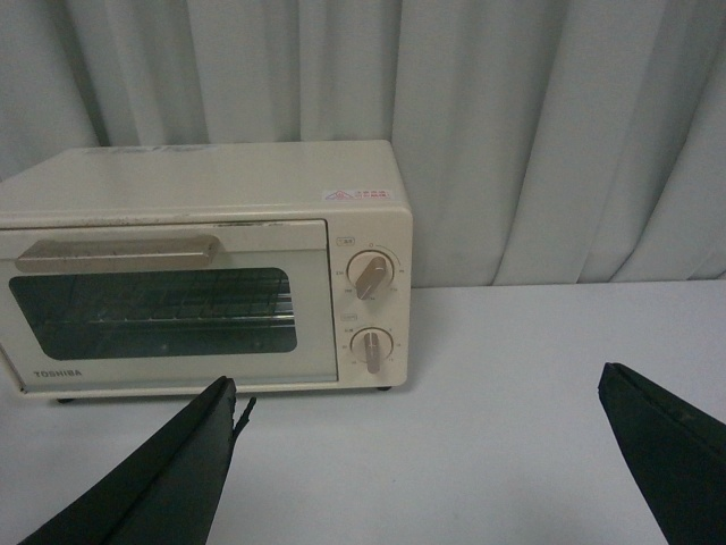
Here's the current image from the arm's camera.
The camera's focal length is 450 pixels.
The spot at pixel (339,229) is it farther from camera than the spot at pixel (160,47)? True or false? False
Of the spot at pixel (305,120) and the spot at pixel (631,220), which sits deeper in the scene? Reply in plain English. Between the spot at pixel (305,120) and the spot at pixel (631,220), the greater distance from the camera belongs to the spot at pixel (631,220).
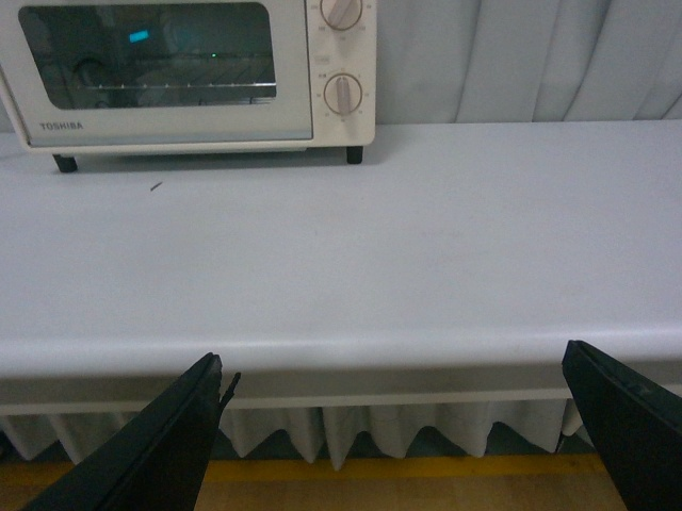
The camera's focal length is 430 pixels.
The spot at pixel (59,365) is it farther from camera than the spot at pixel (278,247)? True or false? False
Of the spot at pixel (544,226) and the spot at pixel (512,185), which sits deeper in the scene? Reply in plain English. Between the spot at pixel (544,226) and the spot at pixel (512,185), the greater distance from the camera belongs to the spot at pixel (512,185).
